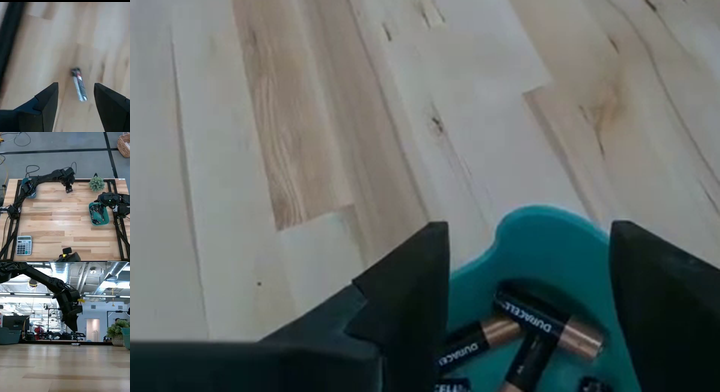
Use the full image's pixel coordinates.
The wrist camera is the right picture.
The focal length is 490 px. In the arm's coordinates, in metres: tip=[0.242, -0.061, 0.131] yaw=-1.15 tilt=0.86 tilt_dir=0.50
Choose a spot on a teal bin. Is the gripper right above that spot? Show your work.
Teal bin: pixel (541, 232)
Where the gripper would land: (527, 333)
Offset right in the image ≈ 0.006 m
Offset up in the image ≈ 0.028 m
Image right, in the arm's axes = (cos(yaw), sin(yaw)) = (cos(-1.15), sin(-1.15)) = (0.408, -0.913)
Image up, in the arm's axes = (-sin(yaw), cos(yaw)) = (0.913, 0.408)
Move = offset right · image right + offset up · image up = 0.006 · (0.408, -0.913) + 0.028 · (0.913, 0.408) = (0.028, 0.006) m
Target = tip + move = (0.242, -0.061) + (0.028, 0.006) = (0.270, -0.055) m
Length of the move = √(0.028² + 0.006²) = 0.029 m
Lined up (within 0.02 m)? 0.029 ≥ 0.02, so no
